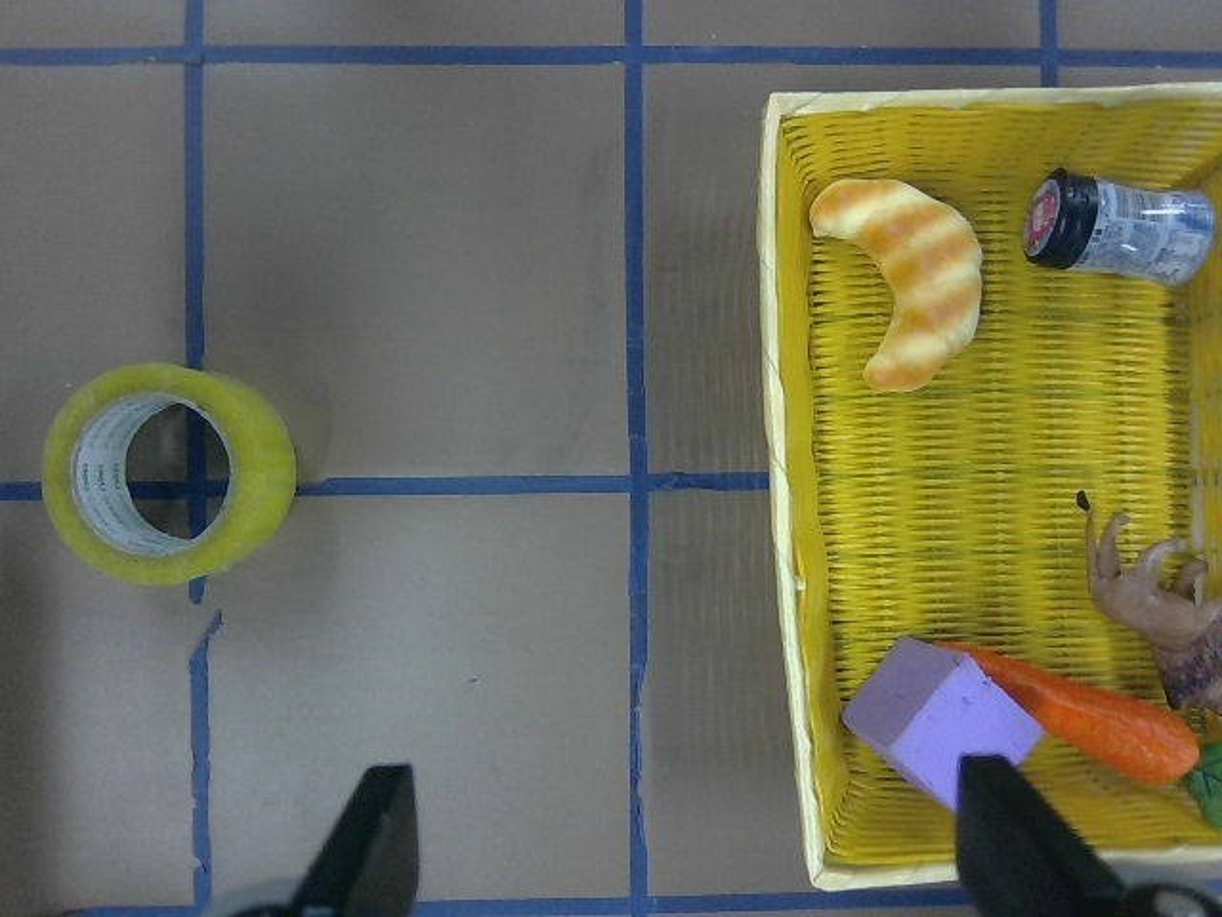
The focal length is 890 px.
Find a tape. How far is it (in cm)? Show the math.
Position in the image: (86, 497)
Endpoints: (168, 365), (168, 583)
Size in the image = 583 - 365 = 218 px
True size ≈ 10.9 cm
Depth = focal length · true size / size in the image = 890 · 10.9 / 218 = 44.5 cm
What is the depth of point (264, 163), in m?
0.487
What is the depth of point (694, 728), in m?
0.498
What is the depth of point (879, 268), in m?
0.474
